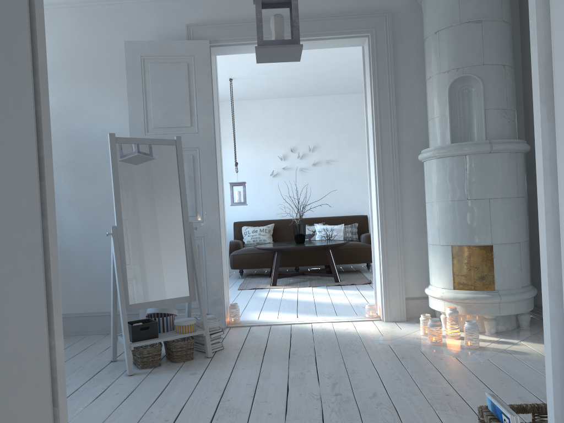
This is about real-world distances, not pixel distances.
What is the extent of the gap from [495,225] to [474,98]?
918mm

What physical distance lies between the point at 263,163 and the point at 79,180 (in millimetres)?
4209

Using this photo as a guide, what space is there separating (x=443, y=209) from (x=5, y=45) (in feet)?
9.83

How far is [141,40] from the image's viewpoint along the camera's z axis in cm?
404

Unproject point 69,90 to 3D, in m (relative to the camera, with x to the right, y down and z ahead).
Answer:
(-1.77, -1.09, 4.07)

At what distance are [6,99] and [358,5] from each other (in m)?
3.46

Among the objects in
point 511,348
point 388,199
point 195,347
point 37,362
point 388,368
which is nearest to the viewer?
point 37,362

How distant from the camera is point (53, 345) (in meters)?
1.28

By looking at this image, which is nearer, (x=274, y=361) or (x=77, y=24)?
(x=274, y=361)

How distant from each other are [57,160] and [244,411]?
2.83m

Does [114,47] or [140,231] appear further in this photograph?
[114,47]

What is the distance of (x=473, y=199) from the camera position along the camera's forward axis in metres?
3.36

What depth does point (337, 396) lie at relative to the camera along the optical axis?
2.42m

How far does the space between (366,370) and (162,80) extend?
8.77 ft

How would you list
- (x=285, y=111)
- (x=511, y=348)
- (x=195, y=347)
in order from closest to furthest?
1. (x=511, y=348)
2. (x=195, y=347)
3. (x=285, y=111)

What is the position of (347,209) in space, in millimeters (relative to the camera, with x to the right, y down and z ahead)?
(1065, -178, 7966)

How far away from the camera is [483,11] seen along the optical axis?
338cm

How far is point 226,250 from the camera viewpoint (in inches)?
169

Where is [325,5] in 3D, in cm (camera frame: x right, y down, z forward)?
(36, -175, 398)

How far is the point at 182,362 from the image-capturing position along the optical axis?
314 centimetres

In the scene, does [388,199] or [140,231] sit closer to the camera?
[140,231]

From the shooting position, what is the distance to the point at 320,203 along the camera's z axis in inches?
314

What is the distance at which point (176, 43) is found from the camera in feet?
12.8
